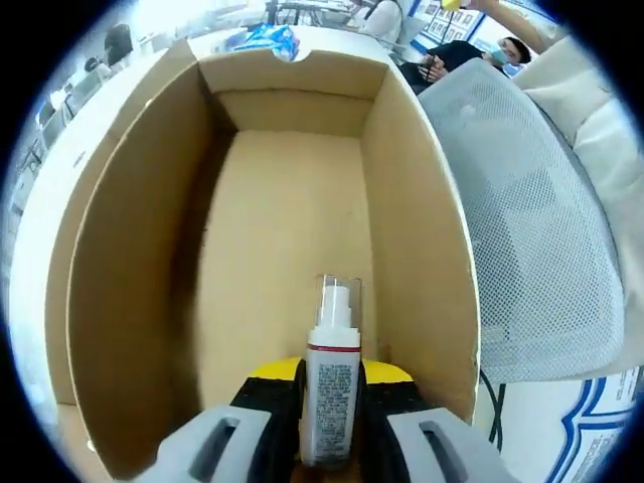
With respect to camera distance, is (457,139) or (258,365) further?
(457,139)

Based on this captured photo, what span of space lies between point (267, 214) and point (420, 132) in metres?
0.113

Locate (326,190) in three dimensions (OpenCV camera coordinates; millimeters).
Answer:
(-4, -56, 159)

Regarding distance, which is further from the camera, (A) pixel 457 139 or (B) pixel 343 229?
(A) pixel 457 139

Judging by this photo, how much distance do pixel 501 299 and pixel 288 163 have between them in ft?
0.811

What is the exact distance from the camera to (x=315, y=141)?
175mm

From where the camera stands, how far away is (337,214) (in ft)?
0.507

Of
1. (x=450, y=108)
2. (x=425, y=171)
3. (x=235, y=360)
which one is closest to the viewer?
(x=425, y=171)

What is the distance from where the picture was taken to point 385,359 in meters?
0.123

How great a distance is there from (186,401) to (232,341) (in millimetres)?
63

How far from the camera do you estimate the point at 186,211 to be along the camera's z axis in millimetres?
132

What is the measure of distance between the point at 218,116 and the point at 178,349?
199 mm

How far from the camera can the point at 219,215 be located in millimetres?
138

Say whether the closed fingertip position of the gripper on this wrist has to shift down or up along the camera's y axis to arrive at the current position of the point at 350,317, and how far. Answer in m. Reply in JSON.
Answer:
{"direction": "up", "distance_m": 0.020}

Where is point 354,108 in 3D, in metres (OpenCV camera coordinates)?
(0.020, -0.138, 0.151)

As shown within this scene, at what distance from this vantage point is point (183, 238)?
127mm

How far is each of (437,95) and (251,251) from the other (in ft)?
1.213

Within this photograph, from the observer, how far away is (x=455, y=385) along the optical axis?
6.2cm

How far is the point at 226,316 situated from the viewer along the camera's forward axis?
0.121m

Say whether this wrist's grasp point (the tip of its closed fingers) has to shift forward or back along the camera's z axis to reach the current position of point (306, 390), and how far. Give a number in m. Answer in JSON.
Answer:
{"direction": "back", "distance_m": 0.030}

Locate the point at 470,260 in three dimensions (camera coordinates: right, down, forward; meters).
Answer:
(0.049, -0.001, 0.064)

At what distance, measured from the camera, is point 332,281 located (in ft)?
0.450

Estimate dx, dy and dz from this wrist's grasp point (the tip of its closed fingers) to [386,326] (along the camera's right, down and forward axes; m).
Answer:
(0.037, -0.011, 0.001)

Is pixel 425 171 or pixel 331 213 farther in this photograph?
pixel 331 213

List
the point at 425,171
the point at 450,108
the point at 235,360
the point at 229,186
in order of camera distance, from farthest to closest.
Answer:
the point at 450,108 > the point at 229,186 > the point at 235,360 > the point at 425,171

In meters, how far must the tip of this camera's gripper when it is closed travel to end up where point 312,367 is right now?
0.027

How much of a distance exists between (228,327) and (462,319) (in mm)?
127
